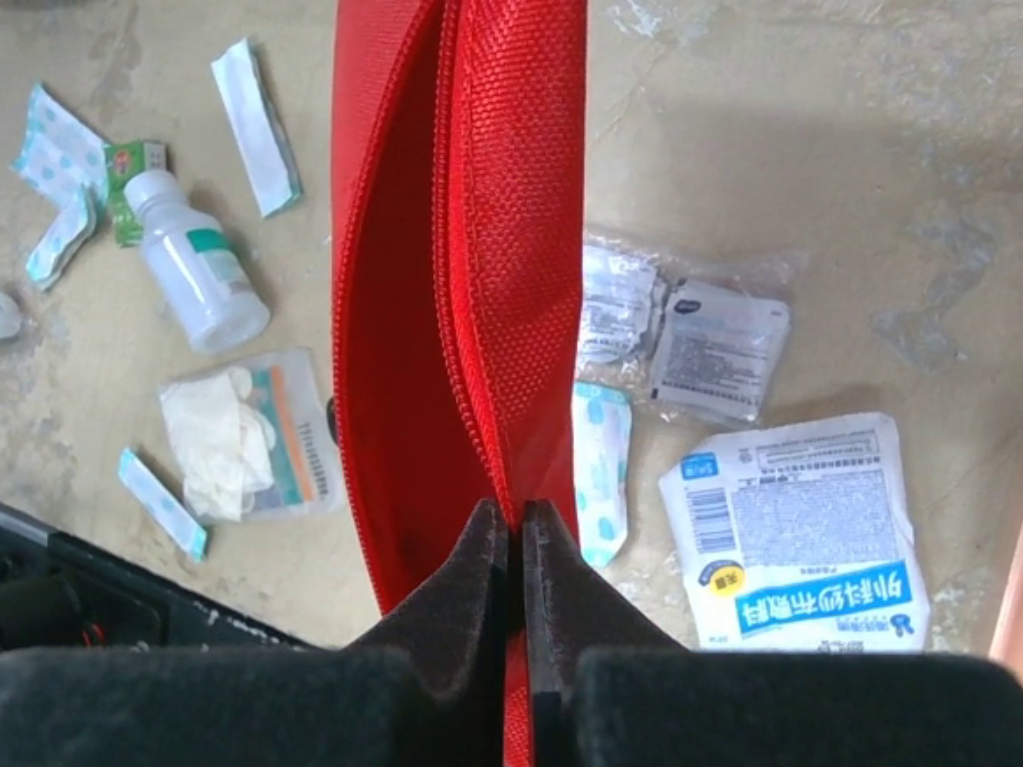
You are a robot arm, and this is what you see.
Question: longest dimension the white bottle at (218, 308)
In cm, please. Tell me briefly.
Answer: Looks like 10.5 cm.

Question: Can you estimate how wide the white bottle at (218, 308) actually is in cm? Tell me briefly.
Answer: 4.1 cm, roughly.

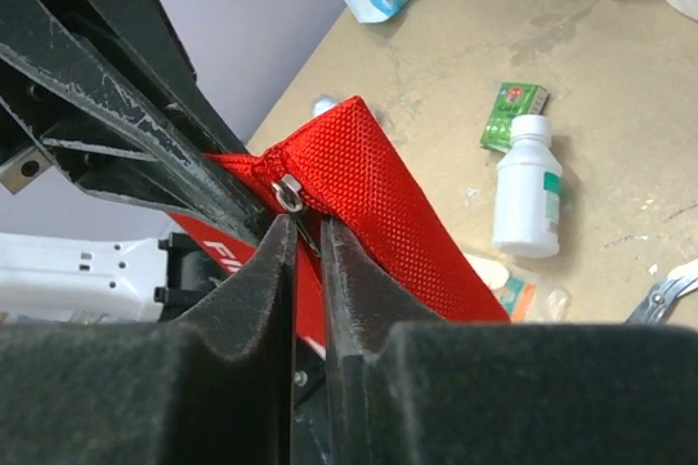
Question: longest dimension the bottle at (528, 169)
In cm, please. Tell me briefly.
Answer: Looks like 10.4 cm.

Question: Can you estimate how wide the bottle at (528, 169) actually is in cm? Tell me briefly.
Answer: 4.1 cm, roughly.

